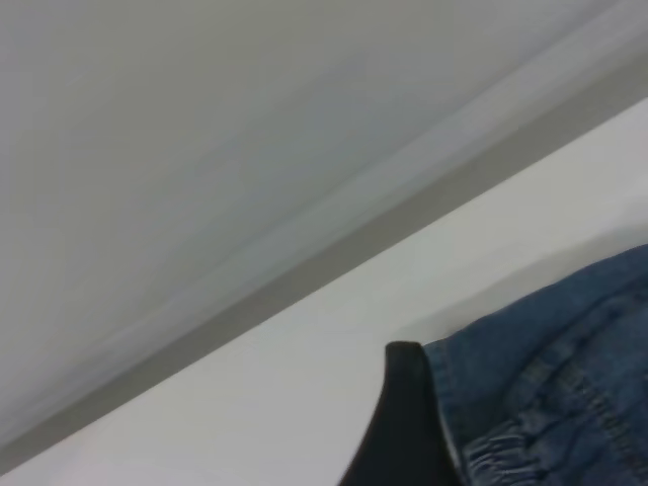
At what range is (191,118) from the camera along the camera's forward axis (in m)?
0.389

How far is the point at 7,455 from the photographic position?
23.14 inches

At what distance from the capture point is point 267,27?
0.356 m

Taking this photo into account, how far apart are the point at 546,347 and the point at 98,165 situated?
34.0 cm

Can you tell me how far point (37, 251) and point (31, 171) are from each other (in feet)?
0.270

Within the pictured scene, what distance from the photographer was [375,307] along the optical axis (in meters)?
0.517

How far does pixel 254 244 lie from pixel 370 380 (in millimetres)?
152

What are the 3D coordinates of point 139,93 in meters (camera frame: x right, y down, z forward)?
(-0.109, -0.090, 0.357)

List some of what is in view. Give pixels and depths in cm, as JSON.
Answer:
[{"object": "pants", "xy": [577, 354], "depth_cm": 45.9}, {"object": "waistband", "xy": [506, 450], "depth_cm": 45.7}]

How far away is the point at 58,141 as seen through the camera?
363 millimetres

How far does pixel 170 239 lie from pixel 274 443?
0.188 metres

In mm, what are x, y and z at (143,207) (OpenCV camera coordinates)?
(-132, -31, 439)

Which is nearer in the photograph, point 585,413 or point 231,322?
point 585,413

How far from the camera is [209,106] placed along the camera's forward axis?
0.387m

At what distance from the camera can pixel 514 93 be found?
0.502 metres

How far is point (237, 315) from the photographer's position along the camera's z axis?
563mm

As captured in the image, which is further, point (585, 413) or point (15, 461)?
point (15, 461)
